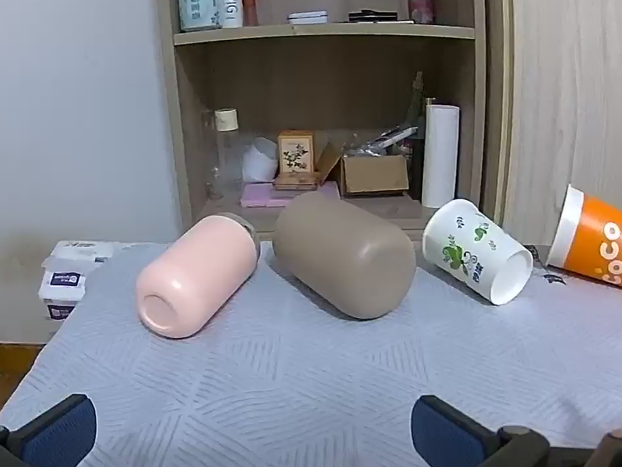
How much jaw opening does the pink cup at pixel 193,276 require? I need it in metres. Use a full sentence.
The real width of the pink cup at pixel 193,276 is roughly 0.061 metres.

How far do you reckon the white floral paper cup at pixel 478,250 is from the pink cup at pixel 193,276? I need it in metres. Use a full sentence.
The straight-line distance between the white floral paper cup at pixel 478,250 and the pink cup at pixel 193,276 is 0.226 metres.

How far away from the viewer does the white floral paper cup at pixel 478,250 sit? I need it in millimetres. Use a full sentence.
The range from the camera to the white floral paper cup at pixel 478,250 is 369 millimetres.

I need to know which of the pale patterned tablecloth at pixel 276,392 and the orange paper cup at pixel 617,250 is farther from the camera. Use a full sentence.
Comparing how far the pale patterned tablecloth at pixel 276,392 and the orange paper cup at pixel 617,250 are from the camera, the farther is the orange paper cup.

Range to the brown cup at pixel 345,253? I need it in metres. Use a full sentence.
Along the camera's viewing axis, the brown cup at pixel 345,253 is 0.346 metres out.

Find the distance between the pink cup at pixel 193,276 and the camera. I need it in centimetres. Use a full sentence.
Measured from the camera, the pink cup at pixel 193,276 is 35.1 centimetres away.

